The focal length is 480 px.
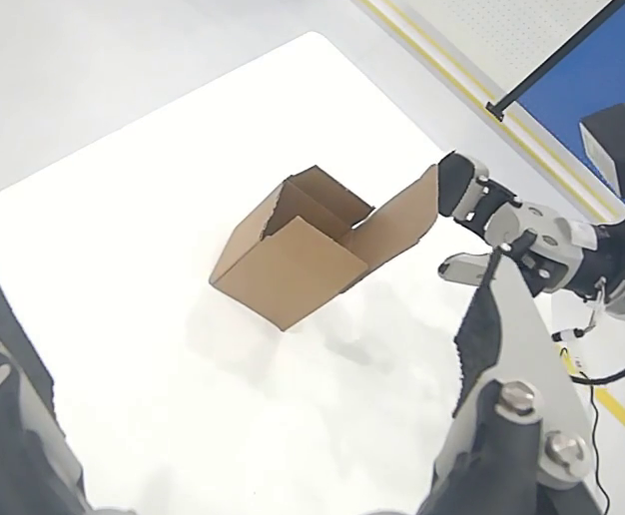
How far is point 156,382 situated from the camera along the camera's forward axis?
0.335 metres

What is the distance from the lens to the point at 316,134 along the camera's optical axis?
2.116ft

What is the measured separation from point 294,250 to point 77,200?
0.181 meters

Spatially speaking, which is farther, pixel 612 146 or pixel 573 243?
pixel 573 243

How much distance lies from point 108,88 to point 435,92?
2.005 m

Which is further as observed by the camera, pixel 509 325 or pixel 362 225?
pixel 362 225

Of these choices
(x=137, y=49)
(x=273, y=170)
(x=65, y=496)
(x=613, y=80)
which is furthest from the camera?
(x=613, y=80)

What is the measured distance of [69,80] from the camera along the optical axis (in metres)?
1.253

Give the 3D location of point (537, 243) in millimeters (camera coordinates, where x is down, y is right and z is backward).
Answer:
(-11, 165, -371)

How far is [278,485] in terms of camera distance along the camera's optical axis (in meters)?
0.355

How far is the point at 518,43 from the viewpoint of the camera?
2889 mm

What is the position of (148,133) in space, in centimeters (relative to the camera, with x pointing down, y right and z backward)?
(-12.3, -16.2, -45.4)

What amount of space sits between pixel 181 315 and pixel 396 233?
0.591 feet

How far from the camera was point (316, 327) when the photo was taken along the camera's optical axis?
1.521 feet

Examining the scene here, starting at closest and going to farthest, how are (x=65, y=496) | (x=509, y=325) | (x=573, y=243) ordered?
(x=65, y=496) < (x=509, y=325) < (x=573, y=243)

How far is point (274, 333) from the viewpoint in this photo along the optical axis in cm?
42.7

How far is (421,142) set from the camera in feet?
2.729

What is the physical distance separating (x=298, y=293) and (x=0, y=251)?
228 millimetres

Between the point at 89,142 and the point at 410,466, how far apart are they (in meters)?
1.114

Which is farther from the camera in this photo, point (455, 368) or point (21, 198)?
point (455, 368)

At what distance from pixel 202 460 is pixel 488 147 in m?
2.793

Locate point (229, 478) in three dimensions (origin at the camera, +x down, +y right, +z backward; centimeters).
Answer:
(15.5, -5.8, -33.3)

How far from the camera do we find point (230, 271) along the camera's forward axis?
1.299 ft
